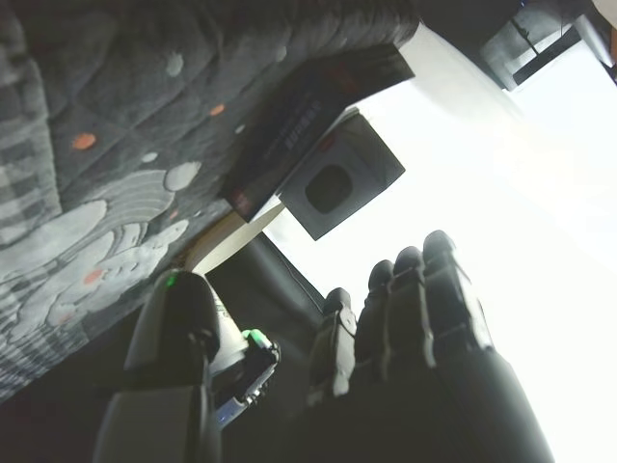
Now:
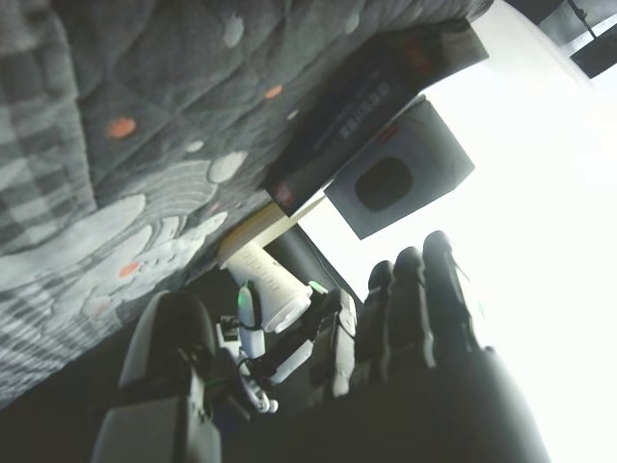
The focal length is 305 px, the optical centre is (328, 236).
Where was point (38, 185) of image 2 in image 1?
[13, 189]
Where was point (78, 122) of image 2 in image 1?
[48, 137]
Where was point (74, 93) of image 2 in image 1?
[45, 114]
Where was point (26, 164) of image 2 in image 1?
[4, 171]
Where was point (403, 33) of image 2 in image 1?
[332, 58]
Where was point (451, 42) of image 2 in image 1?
[378, 65]
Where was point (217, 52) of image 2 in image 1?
[162, 81]
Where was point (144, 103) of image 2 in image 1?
[102, 121]
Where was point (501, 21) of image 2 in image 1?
[426, 46]
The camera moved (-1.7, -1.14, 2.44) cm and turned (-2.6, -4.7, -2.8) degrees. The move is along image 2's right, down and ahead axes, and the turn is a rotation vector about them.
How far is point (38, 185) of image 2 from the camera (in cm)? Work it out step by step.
Same point in image 1: (13, 189)
Lens distortion: too large to triangulate
Depth ≈ 8.2 cm
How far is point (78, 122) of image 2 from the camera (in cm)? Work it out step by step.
Same point in image 1: (48, 137)
Lens distortion: too large to triangulate
Depth ≈ 7.5 cm
